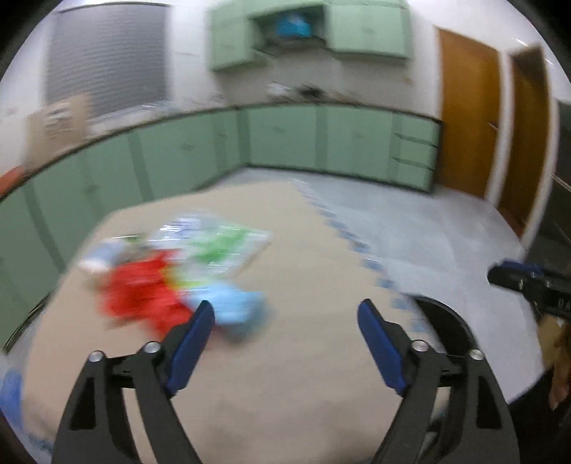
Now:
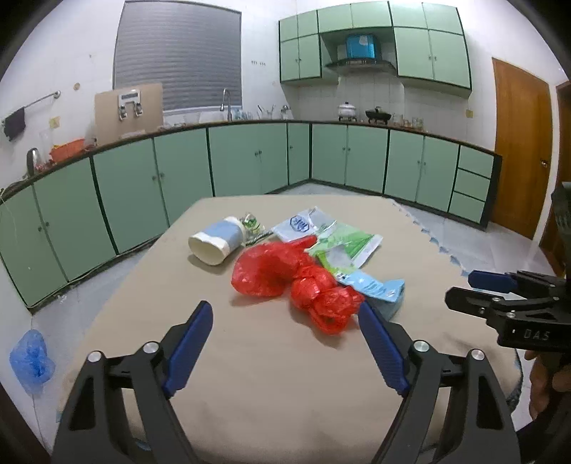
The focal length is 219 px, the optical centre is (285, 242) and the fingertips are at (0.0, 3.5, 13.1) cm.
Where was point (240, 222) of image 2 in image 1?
[123, 240]
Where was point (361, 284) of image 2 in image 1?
[219, 299]
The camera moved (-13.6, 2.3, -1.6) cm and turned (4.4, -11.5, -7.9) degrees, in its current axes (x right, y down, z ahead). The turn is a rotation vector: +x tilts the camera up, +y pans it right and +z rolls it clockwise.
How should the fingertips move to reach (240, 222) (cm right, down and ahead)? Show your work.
Match in image 1: (123, 240)
Lens distortion: too large to triangulate
Estimated depth ≈ 34.9 cm
Right of the camera ≈ -7.4 cm
Down from the camera ≈ -3.2 cm
From the fingertips = (right, down, depth) - fingertips = (-7.4, -3.2, 34.9) - (0.0, 3.5, 13.1) = (-7.4, -6.7, 21.8) cm
Between the fingers? no
